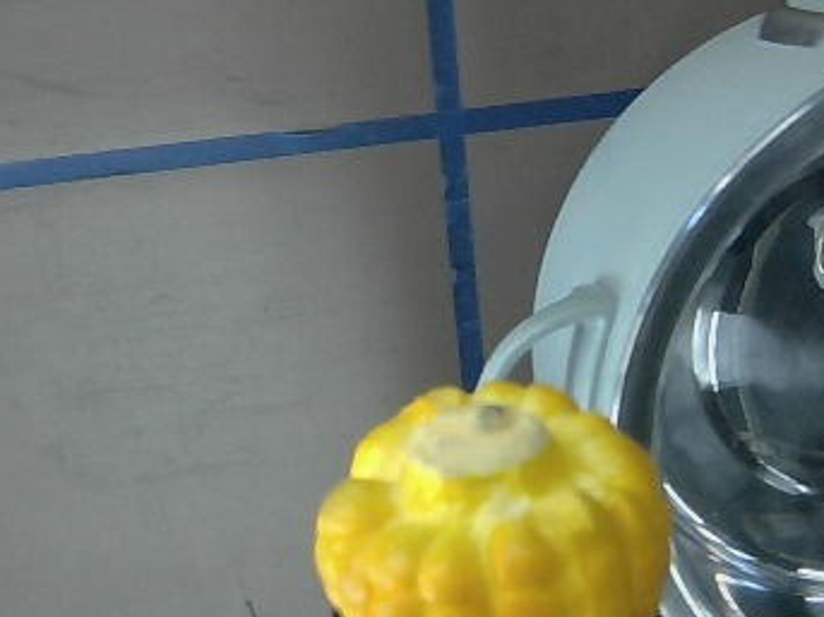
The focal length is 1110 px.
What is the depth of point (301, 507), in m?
0.458
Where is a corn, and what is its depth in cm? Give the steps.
Pixel: (491, 548)
Edge pixels: (337, 610), (654, 610)
Span in the image = 654 - 337 = 317 px
Physical span: about 3.9 cm
Distance from the camera = focal length * physical span / span in the image = 1110 * 3.9 / 317 = 13.7 cm
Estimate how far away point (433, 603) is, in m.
0.124
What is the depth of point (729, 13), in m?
0.418
